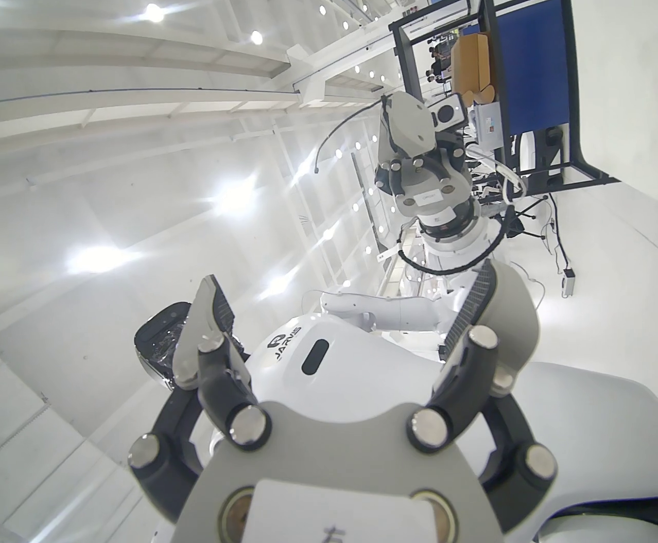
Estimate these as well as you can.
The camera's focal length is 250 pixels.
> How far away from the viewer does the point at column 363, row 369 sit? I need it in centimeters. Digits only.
38.7
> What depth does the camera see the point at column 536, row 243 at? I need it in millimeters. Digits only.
2711
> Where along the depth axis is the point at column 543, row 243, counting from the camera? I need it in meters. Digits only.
2.525
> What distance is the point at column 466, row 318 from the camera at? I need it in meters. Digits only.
0.084
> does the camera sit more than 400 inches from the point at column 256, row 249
No.
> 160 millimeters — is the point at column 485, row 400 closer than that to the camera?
Yes.
